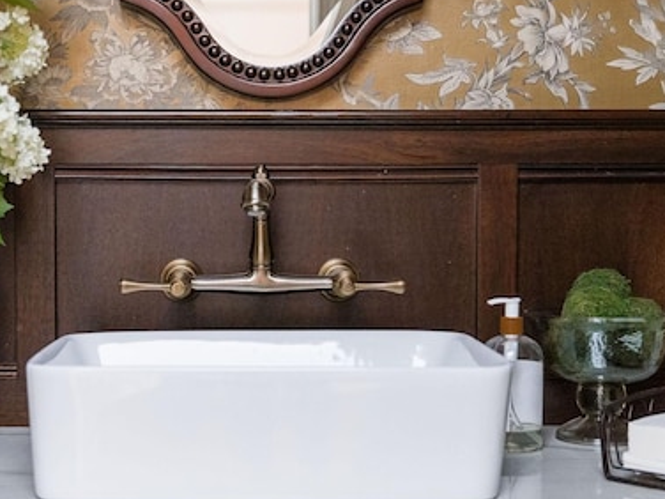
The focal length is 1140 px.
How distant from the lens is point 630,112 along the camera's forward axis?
1.50m

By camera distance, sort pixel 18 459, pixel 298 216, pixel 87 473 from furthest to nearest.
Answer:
pixel 298 216 > pixel 18 459 > pixel 87 473

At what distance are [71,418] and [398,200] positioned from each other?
1.98 ft

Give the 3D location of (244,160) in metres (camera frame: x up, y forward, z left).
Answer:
(0.12, 1.47, 0.11)

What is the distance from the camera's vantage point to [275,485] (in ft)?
3.48

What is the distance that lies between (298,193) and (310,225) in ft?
0.15

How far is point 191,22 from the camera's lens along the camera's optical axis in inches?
57.1

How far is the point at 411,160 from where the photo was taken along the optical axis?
149cm

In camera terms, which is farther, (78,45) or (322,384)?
(78,45)

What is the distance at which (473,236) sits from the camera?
59.2 inches

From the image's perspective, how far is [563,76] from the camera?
1519 mm

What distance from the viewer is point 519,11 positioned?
151 cm

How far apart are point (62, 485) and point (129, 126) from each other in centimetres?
56

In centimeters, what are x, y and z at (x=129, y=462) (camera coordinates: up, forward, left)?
(-20, 105, 19)

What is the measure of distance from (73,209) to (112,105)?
0.15 meters

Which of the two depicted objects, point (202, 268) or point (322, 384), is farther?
point (202, 268)

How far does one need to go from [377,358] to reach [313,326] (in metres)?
0.11

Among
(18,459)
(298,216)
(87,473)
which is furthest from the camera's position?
(298,216)

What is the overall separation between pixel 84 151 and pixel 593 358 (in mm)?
683

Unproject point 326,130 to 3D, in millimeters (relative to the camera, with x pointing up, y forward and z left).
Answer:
(155, 1477, 8)

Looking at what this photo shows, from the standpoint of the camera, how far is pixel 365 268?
4.91ft

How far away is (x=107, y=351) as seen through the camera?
1.37 metres
